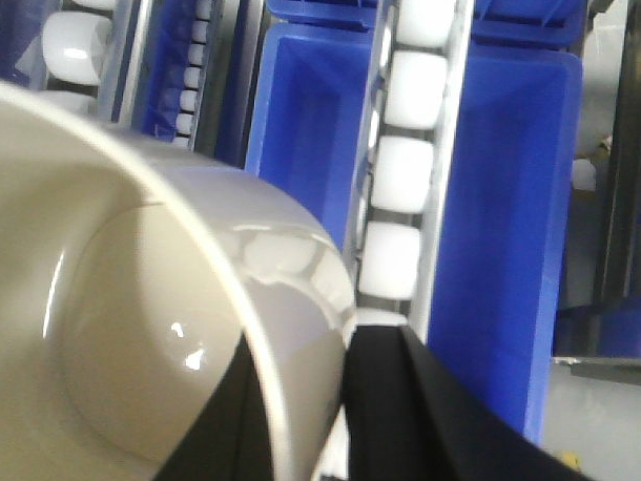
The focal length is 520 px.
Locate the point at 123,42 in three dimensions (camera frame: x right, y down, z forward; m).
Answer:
(-0.087, -0.088, 0.232)

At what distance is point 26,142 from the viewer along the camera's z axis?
0.406ft

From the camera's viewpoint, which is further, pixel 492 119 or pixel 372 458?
pixel 492 119

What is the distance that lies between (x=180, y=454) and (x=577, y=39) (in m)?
0.588

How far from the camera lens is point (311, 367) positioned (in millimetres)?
91

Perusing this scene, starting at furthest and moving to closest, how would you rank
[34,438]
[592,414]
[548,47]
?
[592,414]
[548,47]
[34,438]

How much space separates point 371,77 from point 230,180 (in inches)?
5.81

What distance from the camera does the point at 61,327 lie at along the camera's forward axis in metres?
0.168

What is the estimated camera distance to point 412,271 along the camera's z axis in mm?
209

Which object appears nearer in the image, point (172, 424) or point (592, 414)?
point (172, 424)

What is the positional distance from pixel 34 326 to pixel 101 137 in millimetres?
104

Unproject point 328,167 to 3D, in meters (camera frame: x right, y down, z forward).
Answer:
(0.012, -0.101, 0.713)

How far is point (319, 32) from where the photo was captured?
57.6 cm

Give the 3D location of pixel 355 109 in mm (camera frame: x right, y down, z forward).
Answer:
(49, -179, 708)

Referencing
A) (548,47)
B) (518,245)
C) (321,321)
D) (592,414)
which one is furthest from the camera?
(592,414)

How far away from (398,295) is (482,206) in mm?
512

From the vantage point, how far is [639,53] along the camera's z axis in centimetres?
73.7

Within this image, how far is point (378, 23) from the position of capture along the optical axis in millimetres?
233

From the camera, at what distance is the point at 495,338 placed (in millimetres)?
635

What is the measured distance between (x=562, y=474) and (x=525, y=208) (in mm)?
578

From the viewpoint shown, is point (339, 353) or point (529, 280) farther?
point (529, 280)

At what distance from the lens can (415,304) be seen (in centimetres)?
21.1

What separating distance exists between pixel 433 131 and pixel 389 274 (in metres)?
0.063
